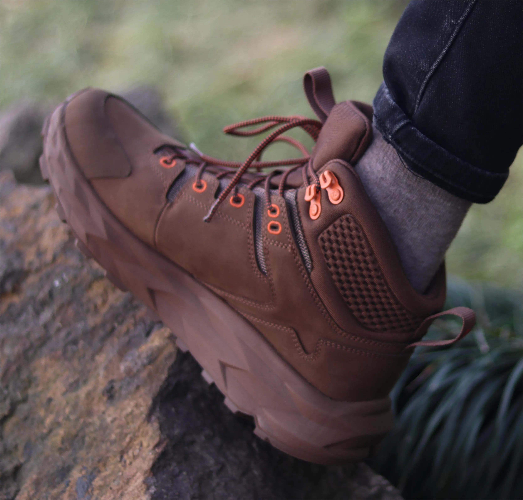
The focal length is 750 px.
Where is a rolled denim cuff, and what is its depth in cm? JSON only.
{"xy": [432, 155], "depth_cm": 45.5}
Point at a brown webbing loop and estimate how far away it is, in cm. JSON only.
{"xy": [455, 311], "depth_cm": 48.1}
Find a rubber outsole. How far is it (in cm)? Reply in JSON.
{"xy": [213, 329], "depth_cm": 54.5}
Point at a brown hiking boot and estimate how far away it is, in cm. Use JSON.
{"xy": [254, 262], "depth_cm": 51.2}
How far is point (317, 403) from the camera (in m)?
0.51
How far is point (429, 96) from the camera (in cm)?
44.9
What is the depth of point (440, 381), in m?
0.70
